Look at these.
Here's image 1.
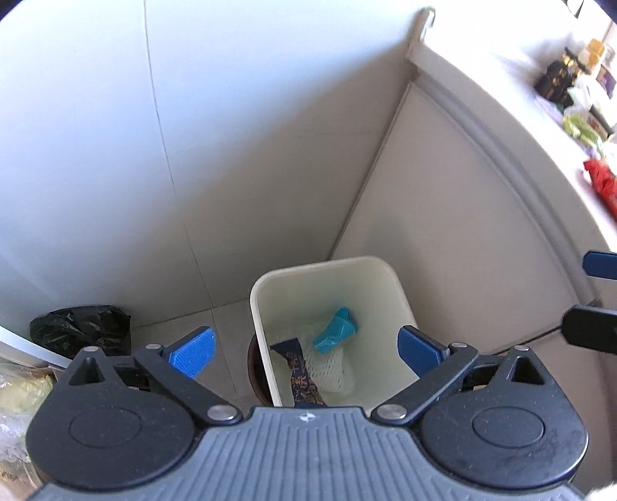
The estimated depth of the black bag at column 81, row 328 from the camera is 47.2 cm.
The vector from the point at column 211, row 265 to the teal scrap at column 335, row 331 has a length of 27.1 cm.
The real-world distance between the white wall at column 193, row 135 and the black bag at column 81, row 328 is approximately 51.3 cm.
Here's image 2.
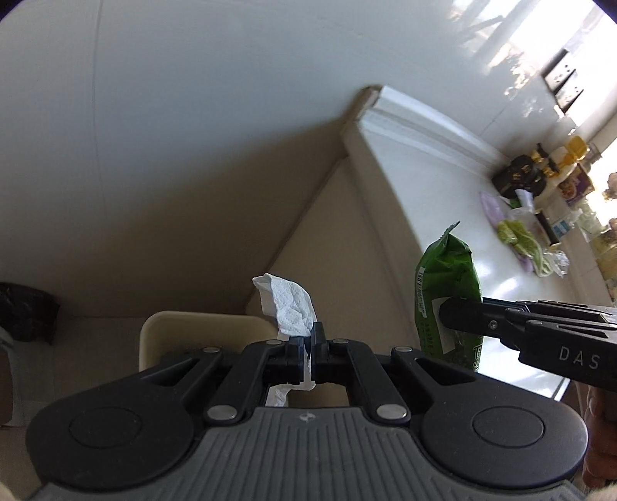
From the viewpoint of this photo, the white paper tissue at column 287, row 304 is 13.9 cm away.
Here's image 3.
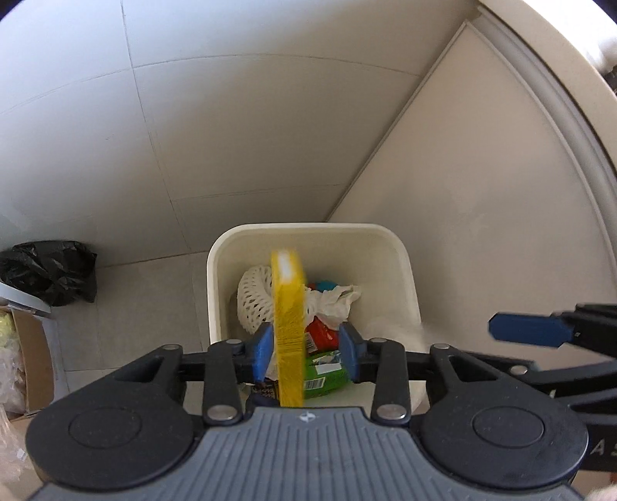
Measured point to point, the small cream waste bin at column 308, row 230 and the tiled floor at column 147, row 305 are 52.3 cm apart.
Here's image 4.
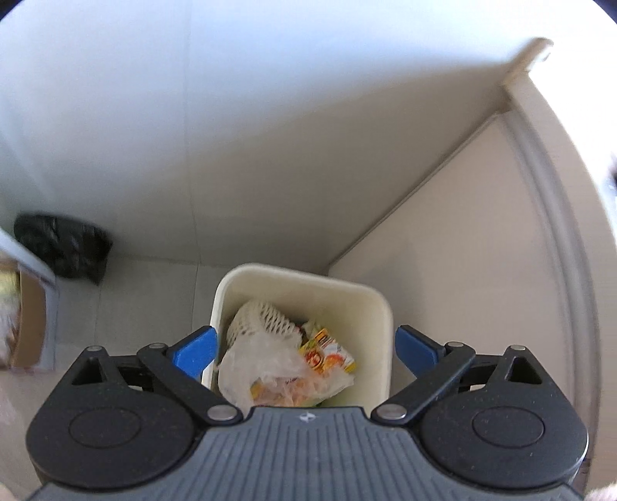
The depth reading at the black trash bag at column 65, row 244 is 47.4 cm.
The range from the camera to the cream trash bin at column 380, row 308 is 33.1 cm.
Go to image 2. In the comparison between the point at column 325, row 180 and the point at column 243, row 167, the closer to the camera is the point at column 243, row 167.
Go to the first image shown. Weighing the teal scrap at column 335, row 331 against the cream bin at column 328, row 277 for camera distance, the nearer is the cream bin.
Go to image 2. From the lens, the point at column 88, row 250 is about 40.0 cm away.
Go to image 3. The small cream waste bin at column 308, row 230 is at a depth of 28.5 cm.
